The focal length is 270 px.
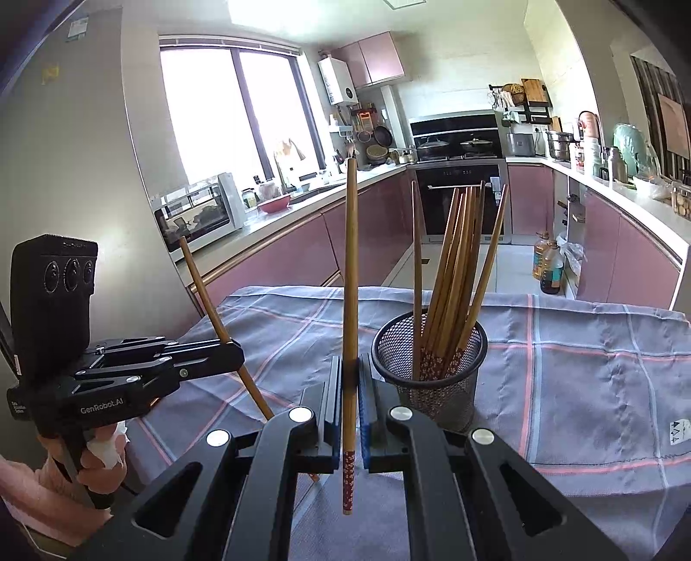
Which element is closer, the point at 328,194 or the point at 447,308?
the point at 447,308

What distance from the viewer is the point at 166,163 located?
0.972 metres

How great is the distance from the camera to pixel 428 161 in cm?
204.8

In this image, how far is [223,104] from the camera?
126.6 centimetres

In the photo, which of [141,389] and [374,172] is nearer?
[141,389]

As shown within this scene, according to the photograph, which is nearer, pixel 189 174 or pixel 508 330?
pixel 508 330

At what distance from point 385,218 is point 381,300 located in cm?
156.0

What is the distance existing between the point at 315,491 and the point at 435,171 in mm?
2378

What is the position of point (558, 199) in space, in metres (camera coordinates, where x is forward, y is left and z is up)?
(1.334, -1.516, 0.709)

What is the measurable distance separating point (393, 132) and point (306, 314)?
2.720m

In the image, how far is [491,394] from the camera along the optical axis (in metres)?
0.227

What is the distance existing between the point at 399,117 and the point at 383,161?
54.7 centimetres

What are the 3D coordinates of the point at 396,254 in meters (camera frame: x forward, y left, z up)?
(2.040, -0.399, 0.343)

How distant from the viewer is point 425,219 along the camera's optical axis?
7.612 ft

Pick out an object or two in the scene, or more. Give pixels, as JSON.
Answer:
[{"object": "mesh holder", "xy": [455, 403]}]

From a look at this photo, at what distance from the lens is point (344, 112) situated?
7.063 feet

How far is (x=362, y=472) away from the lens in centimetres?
19.8

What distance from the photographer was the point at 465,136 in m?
1.936
